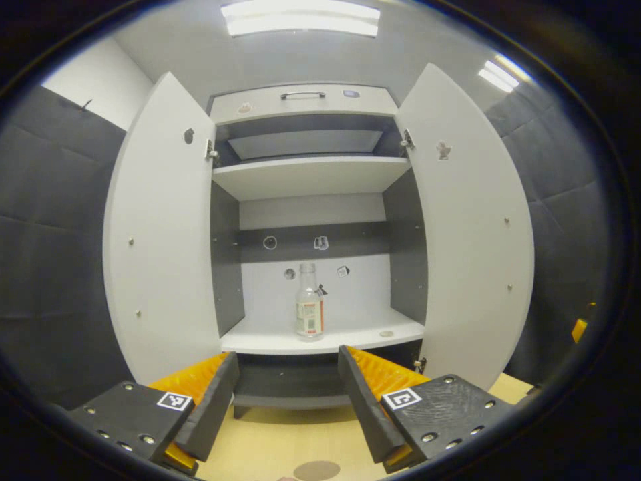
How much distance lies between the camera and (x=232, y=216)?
0.626 m

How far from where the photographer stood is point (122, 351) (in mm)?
131

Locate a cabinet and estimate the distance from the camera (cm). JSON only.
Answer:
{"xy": [302, 104], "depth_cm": 45.8}

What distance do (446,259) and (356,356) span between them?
12.53 inches

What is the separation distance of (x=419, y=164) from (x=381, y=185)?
230 mm

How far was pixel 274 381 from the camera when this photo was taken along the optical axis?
1.658ft

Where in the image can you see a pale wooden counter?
(286,438)

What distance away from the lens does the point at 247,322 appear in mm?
617

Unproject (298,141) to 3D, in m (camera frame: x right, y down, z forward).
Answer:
(-0.059, -0.350, 0.602)

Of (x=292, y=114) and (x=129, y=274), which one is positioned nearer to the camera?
(x=129, y=274)

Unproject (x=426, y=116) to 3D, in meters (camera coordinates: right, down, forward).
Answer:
(0.234, -0.285, 0.331)

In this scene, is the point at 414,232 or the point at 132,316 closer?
the point at 132,316

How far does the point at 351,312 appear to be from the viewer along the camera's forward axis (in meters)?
0.695

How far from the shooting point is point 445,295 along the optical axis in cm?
36.0

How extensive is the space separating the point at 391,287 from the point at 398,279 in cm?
7.1

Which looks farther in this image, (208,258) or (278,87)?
(278,87)

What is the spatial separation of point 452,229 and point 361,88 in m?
0.514

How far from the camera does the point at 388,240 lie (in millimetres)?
721

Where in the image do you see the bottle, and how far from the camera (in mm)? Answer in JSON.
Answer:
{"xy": [310, 310], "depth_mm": 459}

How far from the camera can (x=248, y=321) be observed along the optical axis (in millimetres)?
633

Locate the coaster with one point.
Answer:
(317, 471)
